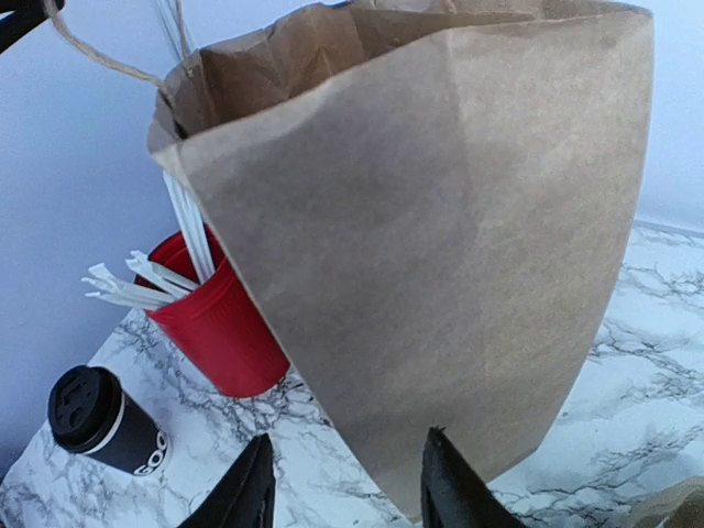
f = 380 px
- pixel [238, 482] range from camera: 2.7 inches
- distance from camera to pixel [560, 294]: 4.6 inches
- nearer item, pixel [571, 333] vs pixel [372, 399]: Pixel [372, 399]
- pixel [323, 488] depth: 11.2 inches
- distance camera to pixel [299, 348]: 3.3 inches
- measured depth of pixel [591, 405]: 10.7 inches
